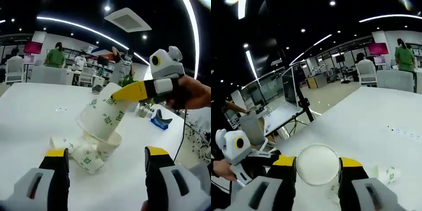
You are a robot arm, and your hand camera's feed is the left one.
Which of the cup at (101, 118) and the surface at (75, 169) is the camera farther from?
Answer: The surface at (75, 169)
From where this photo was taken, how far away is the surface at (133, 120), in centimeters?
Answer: Roughly 68.1 centimeters
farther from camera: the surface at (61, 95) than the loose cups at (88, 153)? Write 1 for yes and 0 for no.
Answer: 1
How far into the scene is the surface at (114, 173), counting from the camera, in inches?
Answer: Roughly 9.6 inches
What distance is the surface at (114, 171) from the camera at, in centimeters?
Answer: Roughly 25.3 centimeters
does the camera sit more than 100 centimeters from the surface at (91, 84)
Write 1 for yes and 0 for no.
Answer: 1
